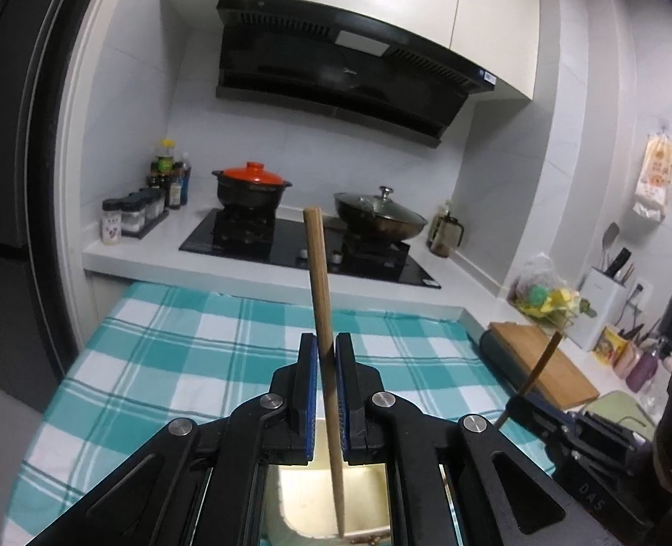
The cream utensil holder at [294, 520] or the red-lidded pot at [251, 186]: which one is farther away from the camera?
=> red-lidded pot
The teal checked cloth at [173, 358] or the black hob at [278, 239]: which one is farther away from the camera?
=> black hob
The spot at pixel [289, 331] or the lidded wok at [380, 217]: which one is farther away from the camera?
=> lidded wok at [380, 217]
The spot at pixel [518, 155] or the spot at pixel [264, 360]: which one is farther away from the camera?
=> spot at pixel [518, 155]
The spot at pixel [267, 275] or the spot at pixel [184, 376]: which one is farther away from the camera?
=> spot at pixel [267, 275]
The spot at pixel [228, 53] or the spot at pixel [99, 217]: which one is farther away from the camera?
=> spot at pixel [228, 53]
